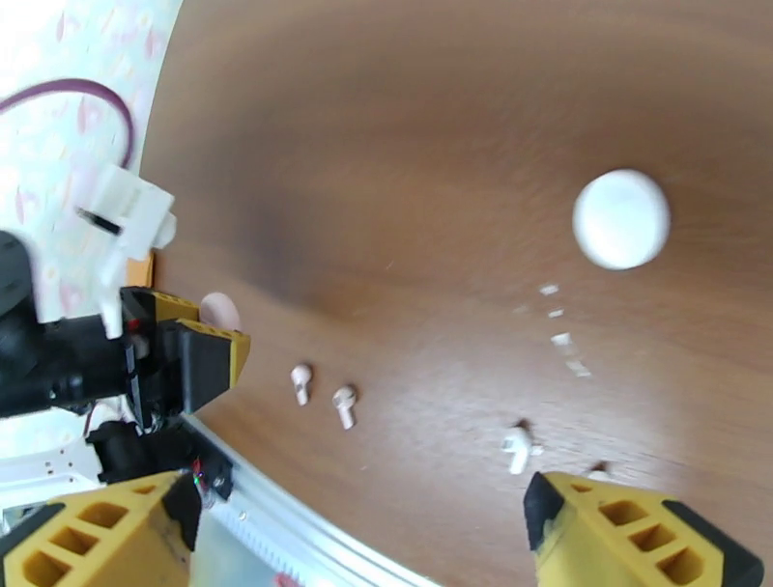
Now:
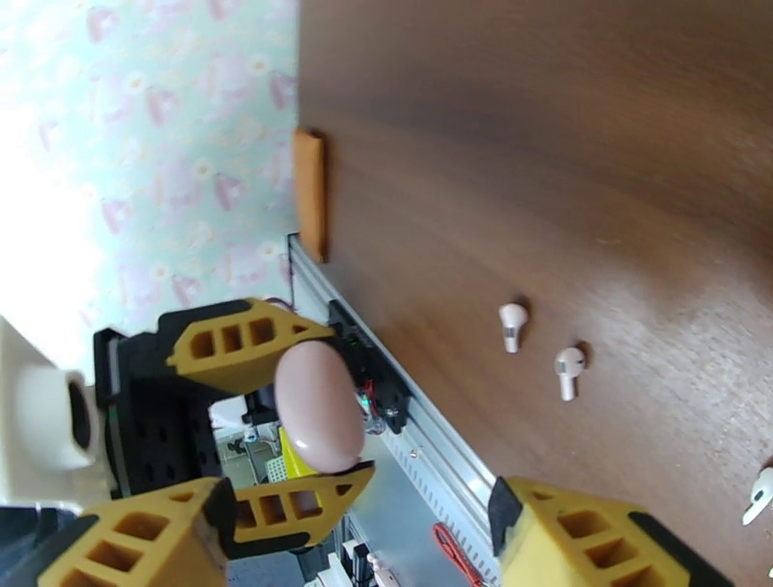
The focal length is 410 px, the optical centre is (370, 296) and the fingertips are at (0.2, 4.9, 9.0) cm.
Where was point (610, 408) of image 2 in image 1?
[380, 424]
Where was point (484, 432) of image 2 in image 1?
[297, 476]
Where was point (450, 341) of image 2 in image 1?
[258, 408]
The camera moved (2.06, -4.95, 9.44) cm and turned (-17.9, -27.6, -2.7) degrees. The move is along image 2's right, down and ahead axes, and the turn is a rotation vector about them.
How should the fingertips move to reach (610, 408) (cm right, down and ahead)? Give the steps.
In image 1: (380, 424)
Lens distortion: too large to triangulate
Estimated depth ≈ 17.6 cm
Right of the camera ≈ 12.4 cm
Down from the camera ≈ 5.8 cm
From the fingertips = (right, down, depth) − fingertips = (12.4, 5.8, 17.6) − (0.2, 4.9, 9.0) = (12.2, 0.9, 8.6) cm
If I closed now, would that point be between the fingertips? no
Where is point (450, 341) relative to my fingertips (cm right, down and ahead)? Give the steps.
In image 1: (258, 408)
Lens distortion: too large to triangulate
Estimated depth ≈ 30.8 cm
Right of the camera ≈ 6.2 cm
Down from the camera ≈ 3.4 cm
From the fingertips = (right, down, depth) − fingertips = (6.2, 3.4, 30.8) − (0.2, 4.9, 9.0) = (6.0, -1.5, 21.8) cm
If I closed now, would that point be between the fingertips? no
